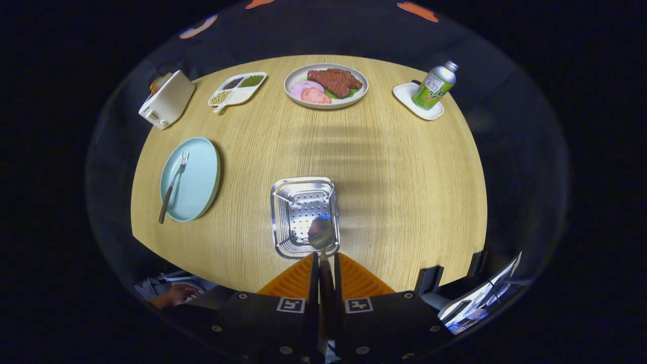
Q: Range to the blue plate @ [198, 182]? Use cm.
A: About 28.1cm.
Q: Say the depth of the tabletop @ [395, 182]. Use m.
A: 0.290m or so.
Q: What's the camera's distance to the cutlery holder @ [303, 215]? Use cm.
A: I'd estimate 26.3cm.
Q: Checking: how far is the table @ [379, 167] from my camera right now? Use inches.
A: The table @ [379, 167] sits about 11.6in away.
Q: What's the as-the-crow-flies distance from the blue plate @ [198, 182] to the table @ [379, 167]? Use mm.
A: Best guess: 378mm.
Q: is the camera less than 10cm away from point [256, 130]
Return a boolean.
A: false
